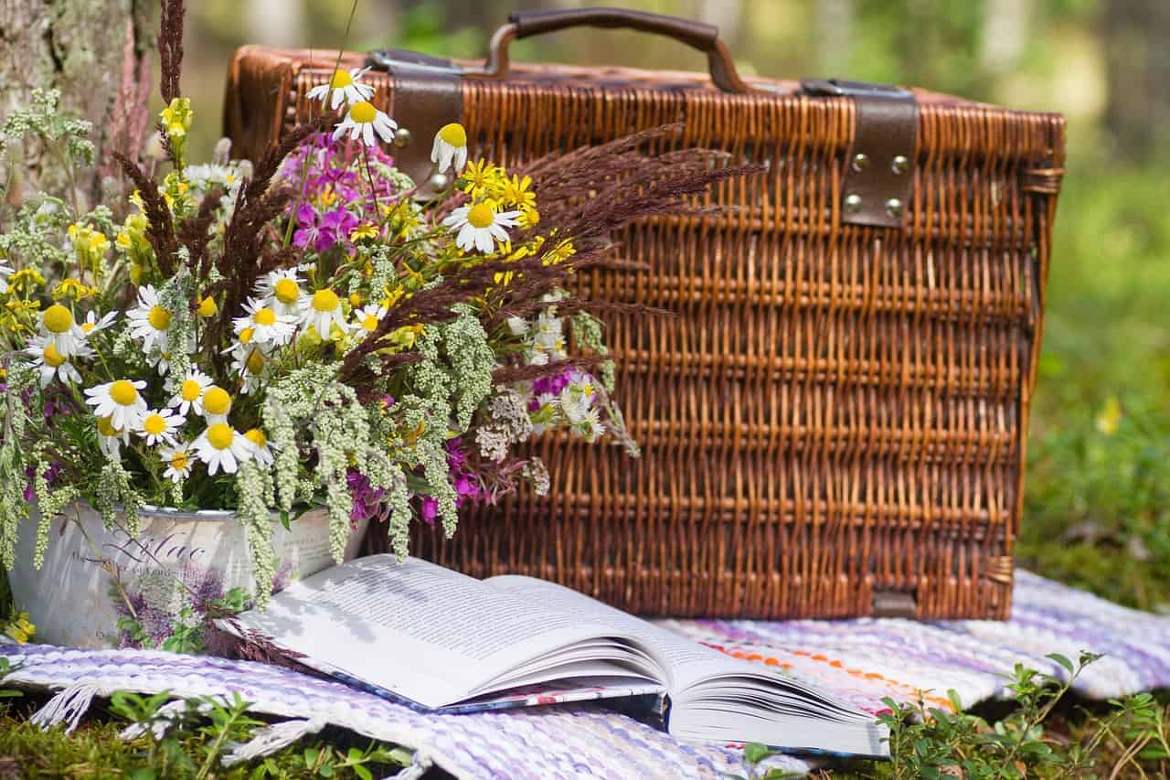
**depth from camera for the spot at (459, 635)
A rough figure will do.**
About 69 cm from the camera.

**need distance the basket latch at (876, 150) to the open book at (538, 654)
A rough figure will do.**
About 32 cm apart.

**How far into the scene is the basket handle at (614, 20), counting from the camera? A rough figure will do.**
Estimated at 86 cm.

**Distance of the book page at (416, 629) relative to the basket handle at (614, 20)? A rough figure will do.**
I get 34 cm.

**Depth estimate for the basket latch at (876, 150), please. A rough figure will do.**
I'd say 85 cm.

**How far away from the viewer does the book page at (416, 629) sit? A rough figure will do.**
About 70 cm from the camera.

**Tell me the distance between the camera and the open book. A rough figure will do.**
It's roughly 68 cm from the lens.

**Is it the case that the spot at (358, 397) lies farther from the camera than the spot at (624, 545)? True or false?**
False

